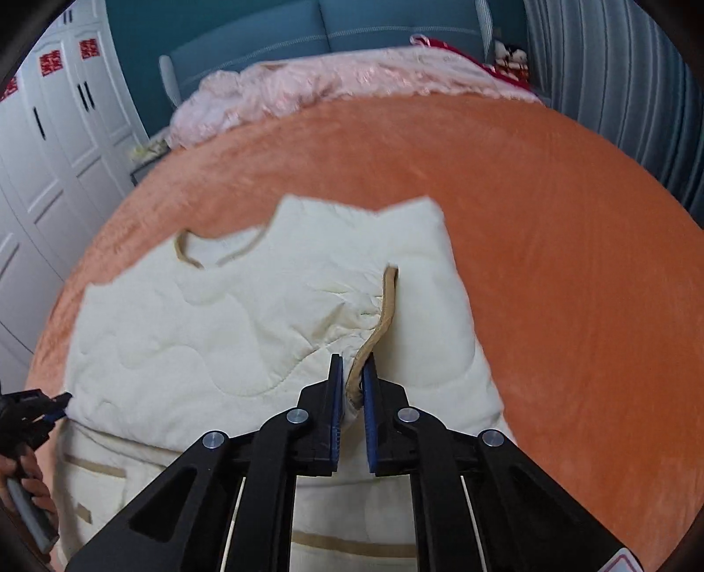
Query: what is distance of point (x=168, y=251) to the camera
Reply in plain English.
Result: Looking through the camera, point (x=168, y=251) is about 304 millimeters away.
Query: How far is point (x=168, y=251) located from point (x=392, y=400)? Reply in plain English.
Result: Measured point to point, point (x=168, y=251) and point (x=392, y=400) are 354 millimeters apart.
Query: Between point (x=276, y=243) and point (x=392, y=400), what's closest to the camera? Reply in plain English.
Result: Of the two, point (x=276, y=243) and point (x=392, y=400), the one nearest the camera is point (x=392, y=400).
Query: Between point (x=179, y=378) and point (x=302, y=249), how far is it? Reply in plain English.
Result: Point (x=302, y=249) and point (x=179, y=378) are 158 millimeters apart.
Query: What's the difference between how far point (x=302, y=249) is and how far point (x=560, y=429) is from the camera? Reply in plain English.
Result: How much farther point (x=302, y=249) is than point (x=560, y=429) from the camera: 103 millimeters.
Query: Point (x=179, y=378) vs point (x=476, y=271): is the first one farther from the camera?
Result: nope
